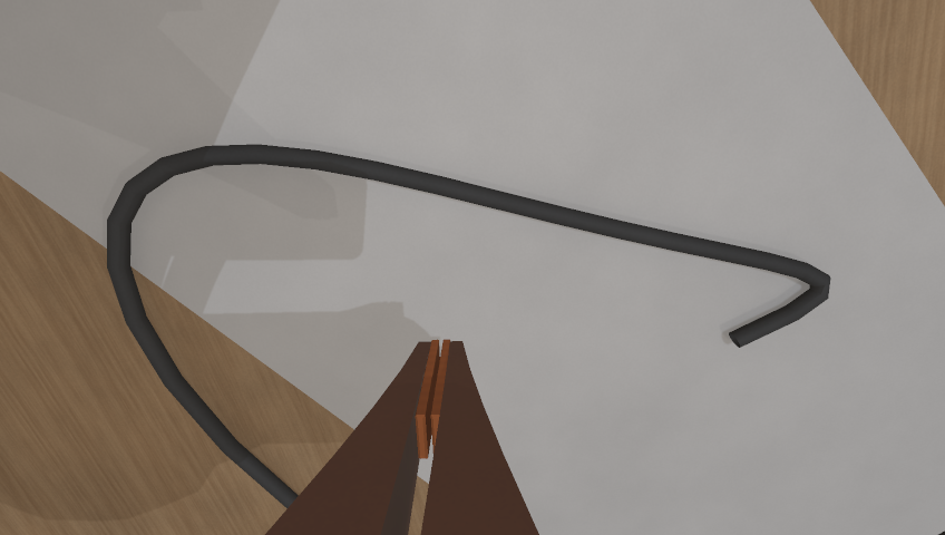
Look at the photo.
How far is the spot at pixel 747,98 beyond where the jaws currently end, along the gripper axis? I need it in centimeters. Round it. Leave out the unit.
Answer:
5
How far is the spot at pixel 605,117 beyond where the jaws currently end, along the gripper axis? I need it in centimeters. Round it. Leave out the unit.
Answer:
5
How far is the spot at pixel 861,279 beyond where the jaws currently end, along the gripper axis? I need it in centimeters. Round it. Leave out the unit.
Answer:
5
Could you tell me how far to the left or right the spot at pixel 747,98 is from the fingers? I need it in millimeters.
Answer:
right 99
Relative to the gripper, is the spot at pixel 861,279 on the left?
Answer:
no
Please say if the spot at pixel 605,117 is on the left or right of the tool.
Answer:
right
